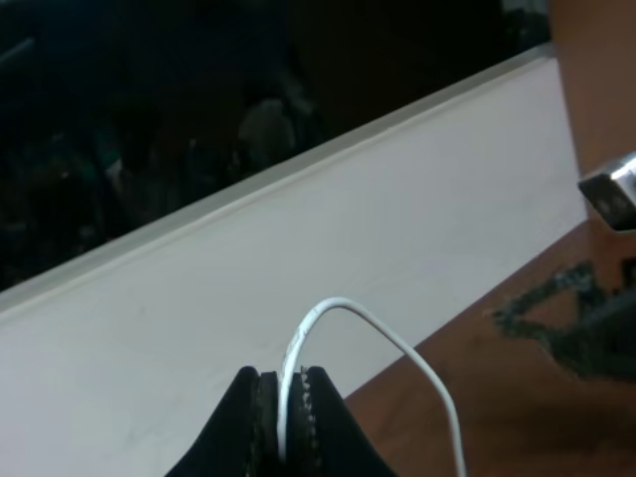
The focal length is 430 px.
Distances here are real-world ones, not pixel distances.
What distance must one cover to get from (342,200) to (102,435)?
1.484ft

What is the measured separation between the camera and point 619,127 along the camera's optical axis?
0.847m

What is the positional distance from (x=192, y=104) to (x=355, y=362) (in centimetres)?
48.7

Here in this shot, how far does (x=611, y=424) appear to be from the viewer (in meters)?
0.522

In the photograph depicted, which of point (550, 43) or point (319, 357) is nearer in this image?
point (319, 357)

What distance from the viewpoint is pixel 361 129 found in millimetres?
720

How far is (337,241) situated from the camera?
65.9 cm

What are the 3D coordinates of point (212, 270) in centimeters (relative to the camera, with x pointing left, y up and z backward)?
(14.0, -4.3, -56.3)

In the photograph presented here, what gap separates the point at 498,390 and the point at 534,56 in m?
0.641

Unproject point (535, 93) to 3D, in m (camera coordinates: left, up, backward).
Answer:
(-0.419, 0.281, -0.862)

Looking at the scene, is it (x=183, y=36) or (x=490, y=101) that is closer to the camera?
(x=183, y=36)

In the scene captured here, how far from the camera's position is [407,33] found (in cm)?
81.3

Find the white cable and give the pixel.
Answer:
[380,326]

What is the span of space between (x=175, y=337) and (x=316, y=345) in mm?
215

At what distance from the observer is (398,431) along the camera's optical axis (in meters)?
0.606

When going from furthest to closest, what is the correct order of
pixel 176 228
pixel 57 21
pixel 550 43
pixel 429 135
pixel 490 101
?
pixel 550 43 → pixel 490 101 → pixel 429 135 → pixel 57 21 → pixel 176 228

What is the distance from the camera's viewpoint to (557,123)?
90.3cm

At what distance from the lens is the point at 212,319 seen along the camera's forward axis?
56.9 cm
